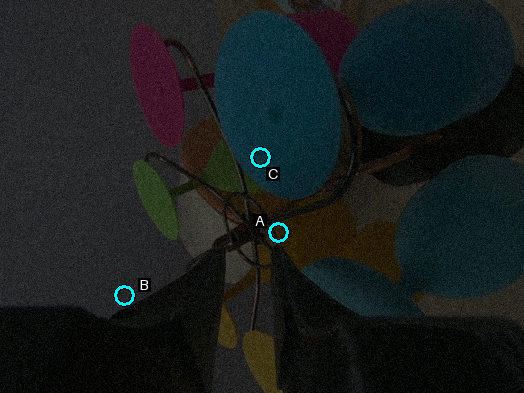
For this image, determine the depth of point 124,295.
approx. 66.3 centimetres
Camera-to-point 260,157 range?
approx. 13.8 centimetres
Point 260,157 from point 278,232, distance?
approx. 16.8 centimetres
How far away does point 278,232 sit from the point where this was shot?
approx. 29.8 centimetres
